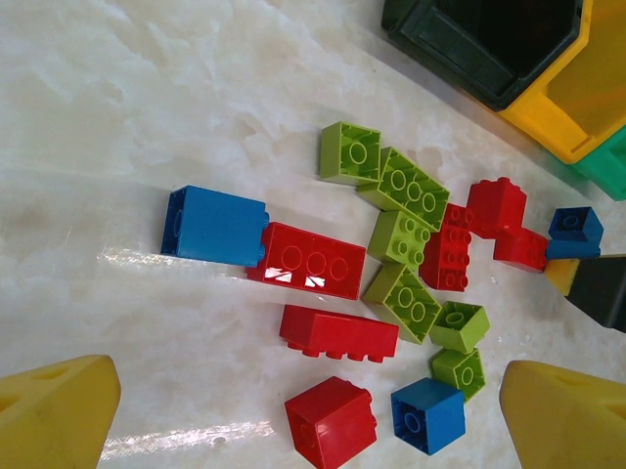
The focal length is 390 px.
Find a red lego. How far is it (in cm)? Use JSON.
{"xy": [331, 418], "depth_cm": 20.6}
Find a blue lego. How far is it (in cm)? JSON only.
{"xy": [216, 227], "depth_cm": 17.1}
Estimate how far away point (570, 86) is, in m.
0.370
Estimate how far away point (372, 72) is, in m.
0.266
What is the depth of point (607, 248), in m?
0.472
